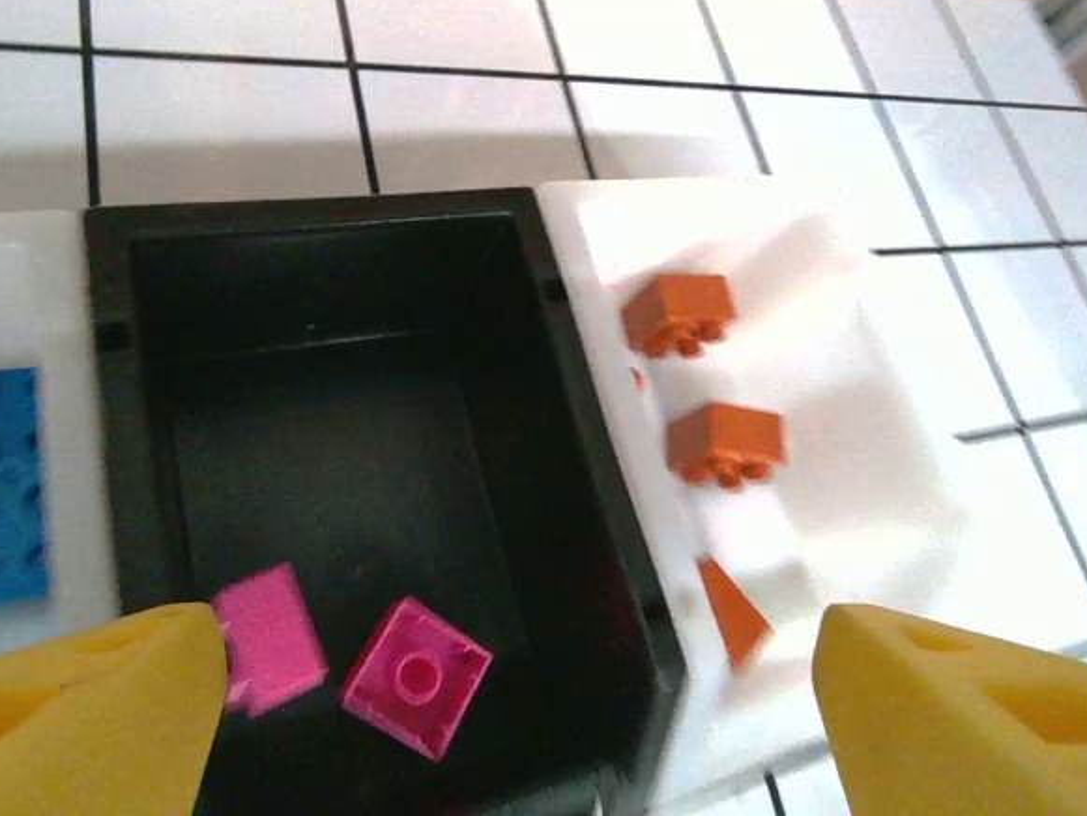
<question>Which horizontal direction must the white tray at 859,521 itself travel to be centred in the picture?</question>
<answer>left</answer>
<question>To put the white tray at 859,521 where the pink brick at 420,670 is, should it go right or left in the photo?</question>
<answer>left</answer>
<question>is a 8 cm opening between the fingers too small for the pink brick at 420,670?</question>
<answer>No.</answer>
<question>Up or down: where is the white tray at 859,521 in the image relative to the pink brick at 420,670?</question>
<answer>up</answer>
